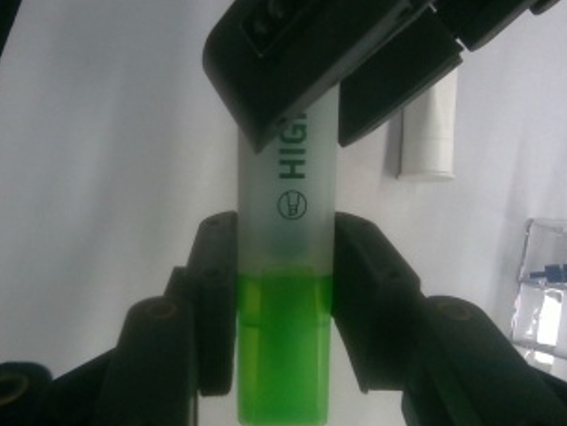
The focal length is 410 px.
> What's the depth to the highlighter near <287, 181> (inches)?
3.1
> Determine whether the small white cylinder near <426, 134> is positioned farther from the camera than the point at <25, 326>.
yes
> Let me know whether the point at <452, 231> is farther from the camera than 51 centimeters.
no
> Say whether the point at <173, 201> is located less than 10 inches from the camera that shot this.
yes
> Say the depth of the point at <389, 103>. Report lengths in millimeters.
119
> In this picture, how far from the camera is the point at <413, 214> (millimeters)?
229
